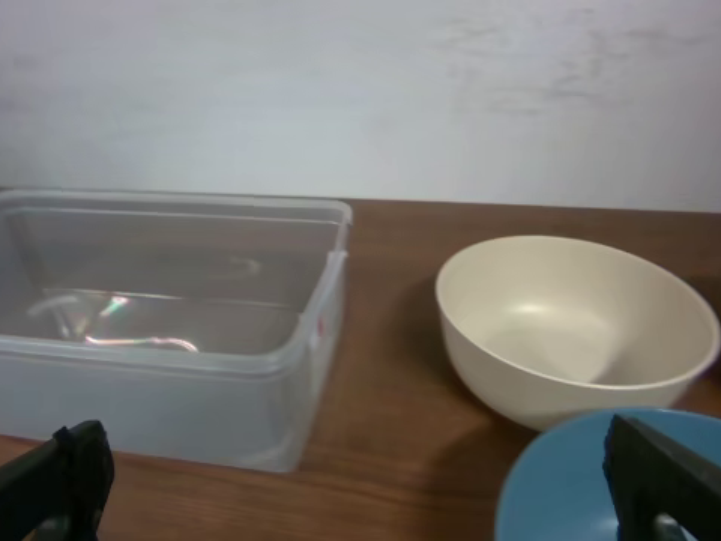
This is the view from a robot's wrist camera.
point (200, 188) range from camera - 67 cm
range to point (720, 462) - 24 cm
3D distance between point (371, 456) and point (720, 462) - 18 cm
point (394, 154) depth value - 60 cm
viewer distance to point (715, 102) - 52 cm
